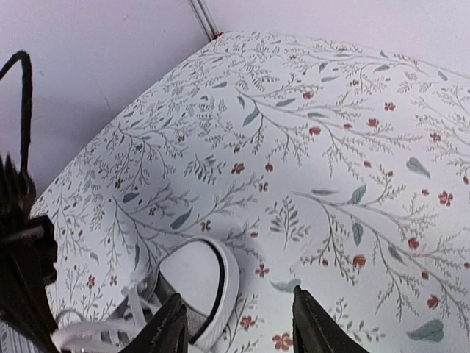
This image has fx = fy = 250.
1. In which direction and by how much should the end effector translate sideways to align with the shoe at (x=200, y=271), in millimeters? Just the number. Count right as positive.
-30
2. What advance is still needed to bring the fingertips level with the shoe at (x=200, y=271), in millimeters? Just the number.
79
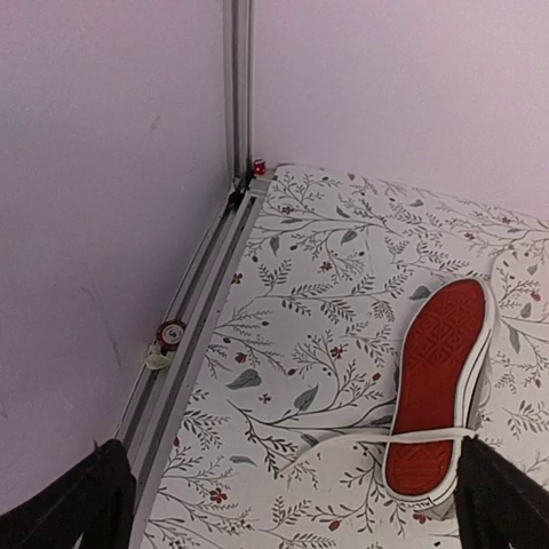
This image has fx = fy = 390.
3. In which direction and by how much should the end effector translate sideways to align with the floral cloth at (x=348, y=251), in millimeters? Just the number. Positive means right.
67
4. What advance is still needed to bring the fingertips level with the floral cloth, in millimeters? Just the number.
383
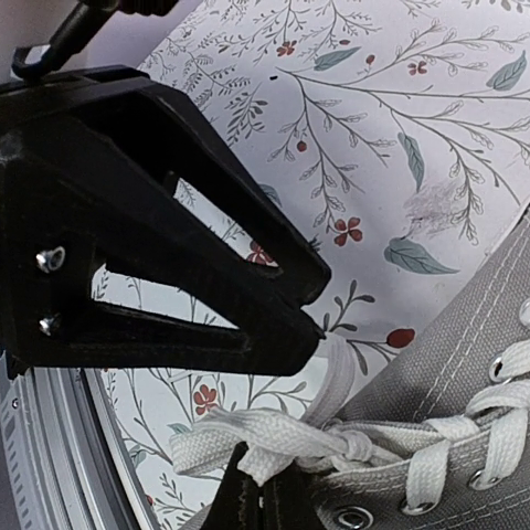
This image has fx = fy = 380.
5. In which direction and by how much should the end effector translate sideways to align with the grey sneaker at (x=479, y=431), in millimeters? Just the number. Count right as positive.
43
